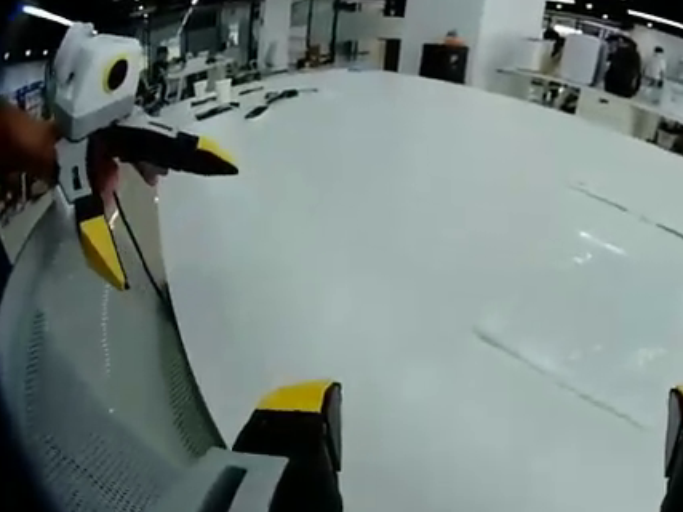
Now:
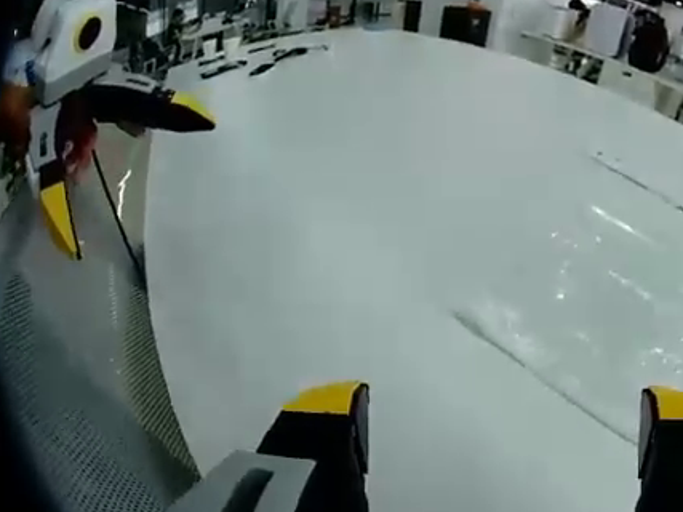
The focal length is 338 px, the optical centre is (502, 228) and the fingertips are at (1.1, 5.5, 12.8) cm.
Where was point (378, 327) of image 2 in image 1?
[401, 346]
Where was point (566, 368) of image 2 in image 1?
[576, 372]
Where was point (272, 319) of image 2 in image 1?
[302, 343]
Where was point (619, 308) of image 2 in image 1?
[614, 317]
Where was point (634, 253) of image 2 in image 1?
[624, 269]
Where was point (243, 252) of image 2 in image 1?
[268, 284]
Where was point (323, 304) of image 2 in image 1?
[348, 328]
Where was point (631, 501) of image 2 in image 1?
[656, 499]
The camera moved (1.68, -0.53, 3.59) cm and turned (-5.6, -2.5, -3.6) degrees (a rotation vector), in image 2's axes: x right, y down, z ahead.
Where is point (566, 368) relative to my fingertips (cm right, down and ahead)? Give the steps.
Same point in image 1: (576, 372)
Lens distortion: too large to triangulate
Depth by eye ~ 21.8 cm
Right of the camera ~ 4.5 cm
Down from the camera ~ 9.7 cm
Offset = (right, down, depth) - fingertips = (4.5, 9.7, 21.8) - (1.1, 5.5, 12.8) = (3.4, 4.2, 9.0) cm
Between the fingers? no
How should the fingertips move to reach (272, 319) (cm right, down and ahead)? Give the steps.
Same point in image 1: (302, 343)
Lens distortion: too large to triangulate
Depth by eye ~ 19.4 cm
Right of the camera ~ -16.4 cm
Down from the camera ~ 6.5 cm
Offset = (right, down, depth) - fingertips = (-16.4, 6.5, 19.4) - (1.1, 5.5, 12.8) = (-17.5, 1.0, 6.6) cm
Between the fingers? no
